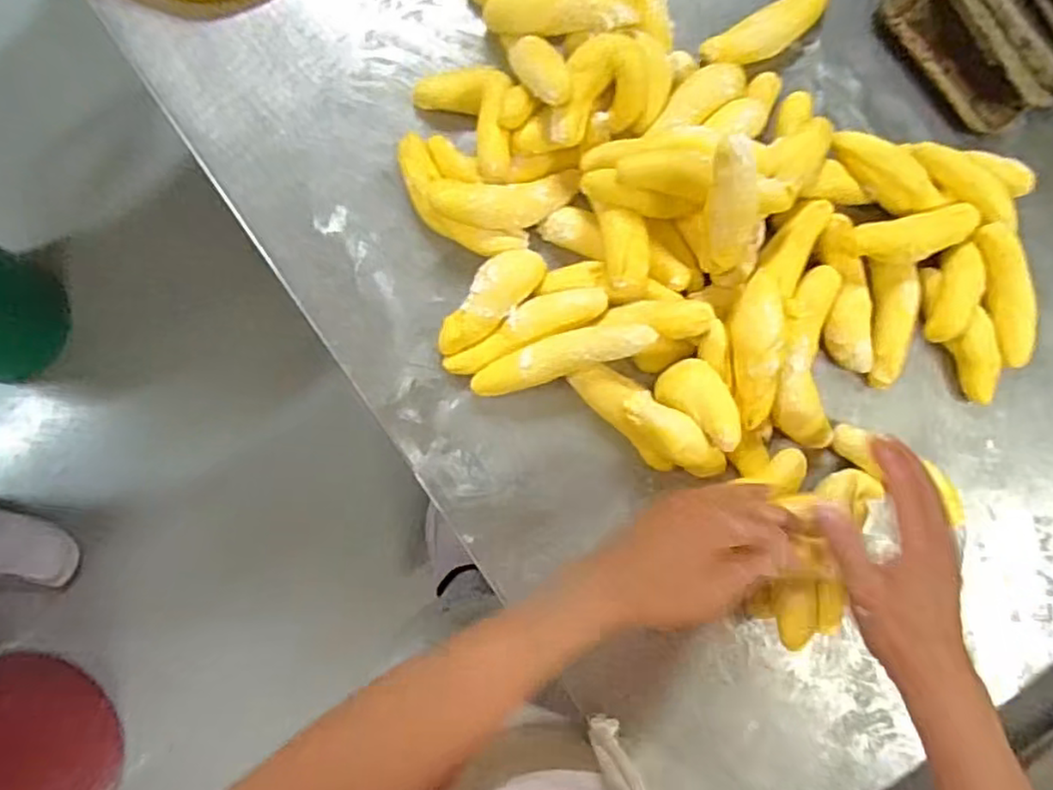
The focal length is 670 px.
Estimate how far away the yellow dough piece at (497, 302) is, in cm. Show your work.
Edges: (439, 353), (539, 254)
Actual span ≈ 11.1 cm
Span in the image = √((539 − 439)² + (353 − 254)²) = 141 px
Depth = focal length × actual span / span in the image = 670 × 11.1 / 141 = 52.7 cm
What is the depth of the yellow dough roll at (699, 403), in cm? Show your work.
Edges: (658, 376), (740, 442)
Actual span ≈ 8.1 cm
Span in the image = √((740 − 658)² + (442 − 376)²) = 105 px
Depth = focal length × actual span / span in the image = 670 × 8.1 / 105 = 51.7 cm
